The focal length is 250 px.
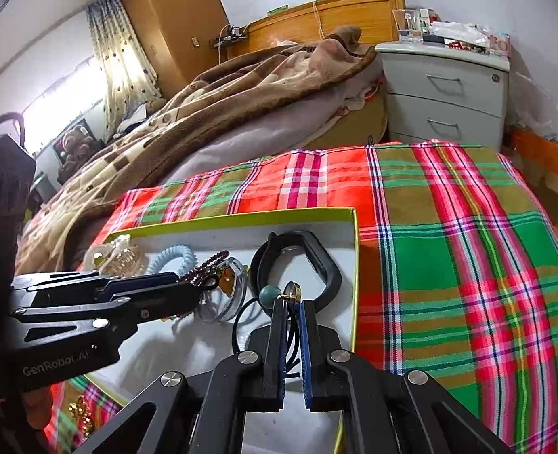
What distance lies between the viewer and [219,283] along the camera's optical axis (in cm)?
16.6

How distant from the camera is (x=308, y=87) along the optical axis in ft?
1.828

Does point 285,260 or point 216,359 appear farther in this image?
point 285,260

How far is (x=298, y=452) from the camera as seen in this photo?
87 millimetres

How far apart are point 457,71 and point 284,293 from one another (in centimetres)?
71.7

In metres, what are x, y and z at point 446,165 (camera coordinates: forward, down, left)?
(0.205, -0.066, -0.168)

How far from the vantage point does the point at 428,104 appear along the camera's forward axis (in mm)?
570

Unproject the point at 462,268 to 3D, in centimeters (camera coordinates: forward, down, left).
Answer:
(13.1, 2.6, -12.2)

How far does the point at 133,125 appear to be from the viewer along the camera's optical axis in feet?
6.165

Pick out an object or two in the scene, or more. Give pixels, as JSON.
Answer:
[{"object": "black cord necklace", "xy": [248, 317]}, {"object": "clear bangle", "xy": [228, 292]}]

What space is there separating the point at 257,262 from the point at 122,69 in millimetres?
2685

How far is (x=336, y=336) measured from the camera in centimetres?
9.2

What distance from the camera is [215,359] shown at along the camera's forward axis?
0.140 meters

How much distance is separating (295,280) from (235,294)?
1.66 inches

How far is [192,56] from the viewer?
4.970 feet

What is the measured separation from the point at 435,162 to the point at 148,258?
316 millimetres

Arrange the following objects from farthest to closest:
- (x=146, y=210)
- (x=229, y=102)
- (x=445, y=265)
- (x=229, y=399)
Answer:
(x=229, y=102) → (x=146, y=210) → (x=445, y=265) → (x=229, y=399)

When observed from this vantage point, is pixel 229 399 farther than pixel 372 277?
No
